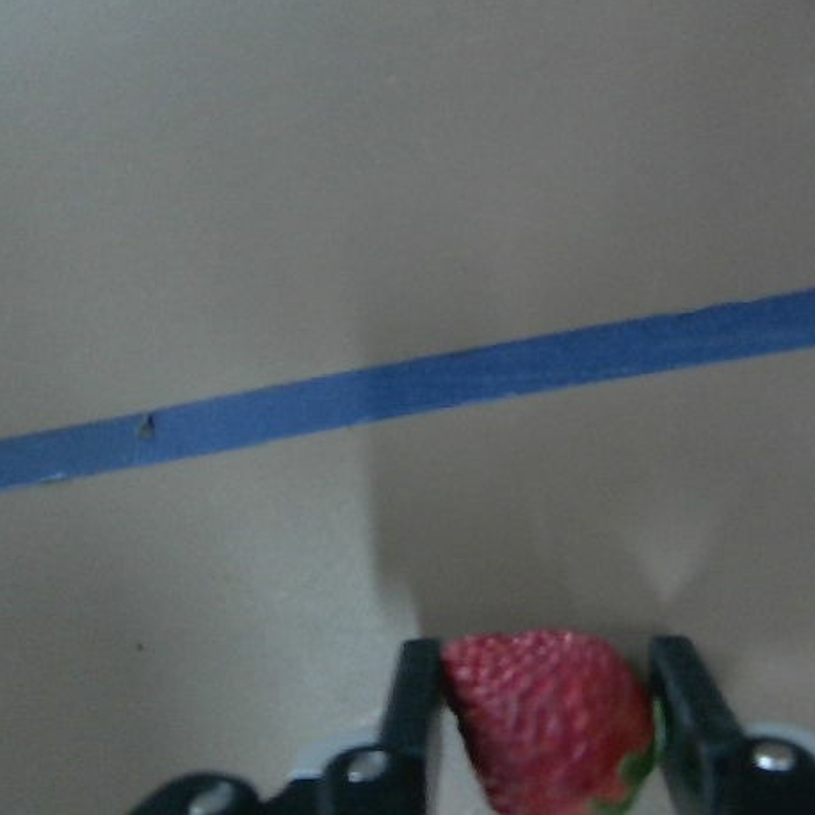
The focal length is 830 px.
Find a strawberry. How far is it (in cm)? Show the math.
Location: (550, 707)
Endpoints: (459, 722), (652, 722)
Size in pixels = 652 - 459 = 193 px
True size ≈ 3.3 cm
Depth = focal length · true size / size in pixels = 830 · 3.3 / 193 = 14.2 cm
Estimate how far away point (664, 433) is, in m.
0.147
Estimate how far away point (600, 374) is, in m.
0.147
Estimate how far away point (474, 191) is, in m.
0.145
